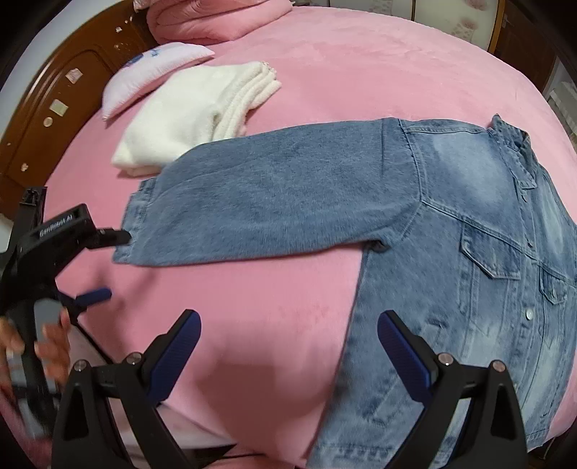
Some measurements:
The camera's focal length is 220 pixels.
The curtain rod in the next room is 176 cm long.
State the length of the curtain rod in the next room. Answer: The curtain rod in the next room is 176 cm long.
distance from the sleeve cuff at pixel x=135, y=223 to the folded cream knit garment at pixel x=188, y=119? Answer: 19.3 centimeters.
Seen from the camera, which is farther off, the folded cream knit garment at pixel x=188, y=119 or the point at x=373, y=336? Answer: The folded cream knit garment at pixel x=188, y=119.
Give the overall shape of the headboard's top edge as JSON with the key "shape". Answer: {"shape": "curved"}
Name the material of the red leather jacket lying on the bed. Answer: It's blue denim, not red leather.
In this image, which is closer: the sleeve cuff at pixel x=135, y=223 or the point at x=307, y=290? Answer: The point at x=307, y=290.
Which one is closer to the lens, the point at x=463, y=134 or the pink plush bedspread at pixel x=360, y=71, in this image? Answer: The point at x=463, y=134.
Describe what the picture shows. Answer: A blue denim jacket is spread out on a pink-covered bed beside a folded cream cloth and a small pillow, with black gripper parts and a hand in the foreground.
